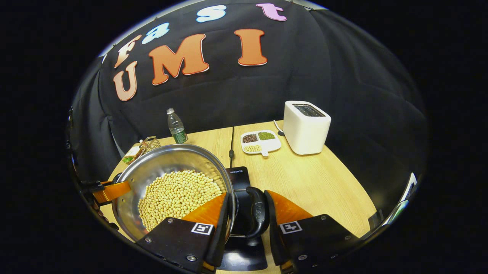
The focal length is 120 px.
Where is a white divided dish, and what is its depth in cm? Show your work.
Position in the image: (270, 145)
Edge pixels: (241, 146), (280, 141)
Size in pixels = sqrt((280 - 241)**2 + (146 - 141)**2) = 39 px
Physical size ~ 16.1 cm
Depth = focal length * physical size / size in pixels = 120 * 16.1 / 39 = 49.5 cm
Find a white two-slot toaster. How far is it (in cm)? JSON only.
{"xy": [305, 119], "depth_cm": 33.6}
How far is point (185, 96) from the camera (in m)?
0.616
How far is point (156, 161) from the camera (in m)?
0.223
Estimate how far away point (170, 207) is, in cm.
17.4
